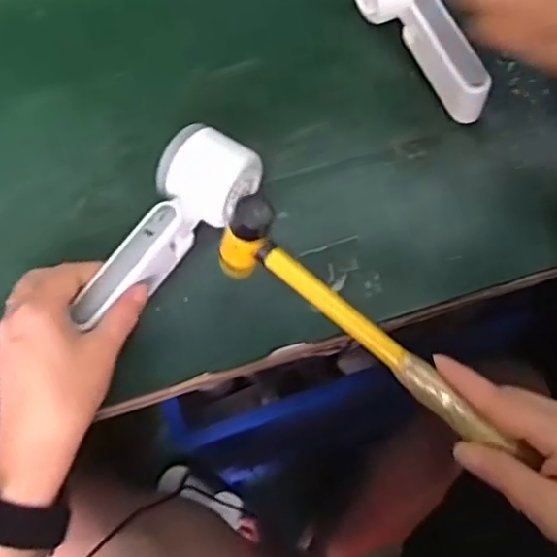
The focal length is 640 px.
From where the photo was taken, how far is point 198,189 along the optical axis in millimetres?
445

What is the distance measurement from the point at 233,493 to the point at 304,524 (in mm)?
127

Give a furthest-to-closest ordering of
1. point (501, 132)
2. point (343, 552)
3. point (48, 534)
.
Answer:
point (343, 552)
point (501, 132)
point (48, 534)

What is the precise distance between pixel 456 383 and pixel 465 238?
151mm

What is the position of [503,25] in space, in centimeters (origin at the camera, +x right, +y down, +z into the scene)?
(15.2, -17.1, 43.0)

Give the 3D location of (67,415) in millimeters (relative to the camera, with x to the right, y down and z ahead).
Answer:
(-115, 75, 355)

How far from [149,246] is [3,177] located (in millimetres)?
164

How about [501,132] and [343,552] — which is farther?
[343,552]

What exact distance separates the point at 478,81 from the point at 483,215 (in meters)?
0.096

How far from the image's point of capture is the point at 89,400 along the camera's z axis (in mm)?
365

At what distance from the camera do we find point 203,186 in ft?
1.459

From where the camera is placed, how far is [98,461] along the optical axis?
966 mm

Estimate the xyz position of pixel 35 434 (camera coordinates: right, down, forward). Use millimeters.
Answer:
(-130, 83, 348)

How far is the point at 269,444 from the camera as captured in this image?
1.046 meters

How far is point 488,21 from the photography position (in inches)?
17.20

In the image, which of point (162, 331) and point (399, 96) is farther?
point (399, 96)

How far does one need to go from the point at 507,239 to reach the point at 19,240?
14.12 inches

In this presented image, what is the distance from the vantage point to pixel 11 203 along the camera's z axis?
0.490m

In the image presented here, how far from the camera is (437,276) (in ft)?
1.566

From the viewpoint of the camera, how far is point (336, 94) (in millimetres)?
517

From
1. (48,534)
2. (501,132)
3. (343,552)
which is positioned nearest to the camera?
(48,534)

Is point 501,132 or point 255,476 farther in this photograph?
point 255,476

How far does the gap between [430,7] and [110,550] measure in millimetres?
537
